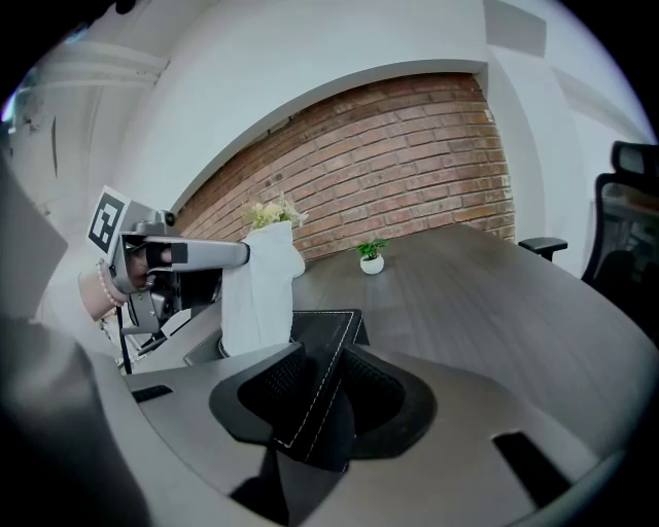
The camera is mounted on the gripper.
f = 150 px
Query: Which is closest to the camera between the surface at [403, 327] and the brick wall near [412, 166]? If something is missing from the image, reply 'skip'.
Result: the surface at [403, 327]
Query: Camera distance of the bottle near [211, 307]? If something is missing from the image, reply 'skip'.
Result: skip
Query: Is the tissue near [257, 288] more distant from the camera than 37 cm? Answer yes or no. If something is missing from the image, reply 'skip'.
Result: no
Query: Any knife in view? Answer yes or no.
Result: no
